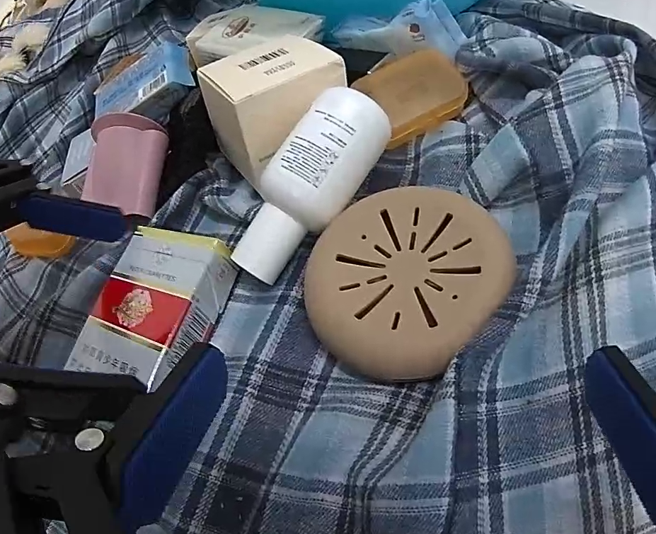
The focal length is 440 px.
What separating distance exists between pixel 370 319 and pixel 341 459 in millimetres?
51

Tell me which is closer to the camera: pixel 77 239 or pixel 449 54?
pixel 449 54

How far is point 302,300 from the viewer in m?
0.184

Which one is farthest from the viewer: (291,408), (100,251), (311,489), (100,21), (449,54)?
(100,21)

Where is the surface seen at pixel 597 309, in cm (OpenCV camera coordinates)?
(9.2, 1.7, 13.0)

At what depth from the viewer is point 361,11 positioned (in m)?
0.254

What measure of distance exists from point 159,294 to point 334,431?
0.299ft

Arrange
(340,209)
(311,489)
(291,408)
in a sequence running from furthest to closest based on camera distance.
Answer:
(340,209) → (291,408) → (311,489)

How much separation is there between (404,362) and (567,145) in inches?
4.51

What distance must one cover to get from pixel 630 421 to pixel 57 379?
0.150 m

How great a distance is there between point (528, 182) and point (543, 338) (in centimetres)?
7.3

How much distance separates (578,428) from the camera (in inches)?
4.62

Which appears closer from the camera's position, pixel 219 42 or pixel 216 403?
pixel 216 403

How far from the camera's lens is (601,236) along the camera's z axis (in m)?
0.134

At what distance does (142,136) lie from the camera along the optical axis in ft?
0.799

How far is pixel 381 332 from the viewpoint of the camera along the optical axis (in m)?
0.148

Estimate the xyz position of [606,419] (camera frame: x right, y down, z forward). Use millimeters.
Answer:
(66, 40, 86)

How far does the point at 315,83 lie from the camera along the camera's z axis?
0.189 m

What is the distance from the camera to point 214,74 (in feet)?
0.642

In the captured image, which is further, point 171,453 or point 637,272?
point 637,272

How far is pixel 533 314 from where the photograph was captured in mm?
134

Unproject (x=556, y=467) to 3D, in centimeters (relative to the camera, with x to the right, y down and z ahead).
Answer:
(6.9, 6.7, 11.4)

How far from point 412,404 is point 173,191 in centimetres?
17.3
